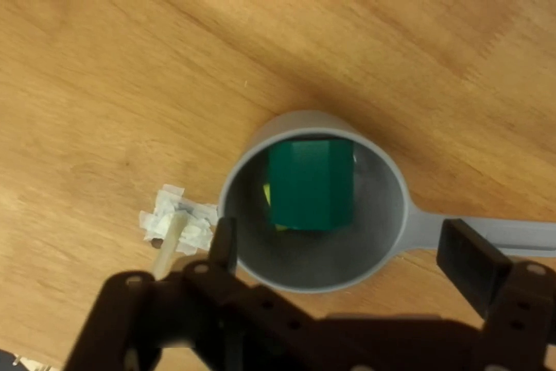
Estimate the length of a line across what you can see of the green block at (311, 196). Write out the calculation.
True span ≈ 4.3 cm
Endpoints: (311, 140), (311, 230)
Span in pixels = 230 - 140 = 90 px
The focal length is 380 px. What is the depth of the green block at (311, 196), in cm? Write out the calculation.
Depth = focal length * true span / span in pixels = 380 * 4.3 / 90 = 18.2 cm
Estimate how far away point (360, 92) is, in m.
0.206
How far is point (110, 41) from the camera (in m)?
0.196
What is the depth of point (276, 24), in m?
0.191
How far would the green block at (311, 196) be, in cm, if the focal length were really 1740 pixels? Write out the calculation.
Depth = focal length * true span / span in pixels = 1740 * 4.3 / 90 = 83.1 cm
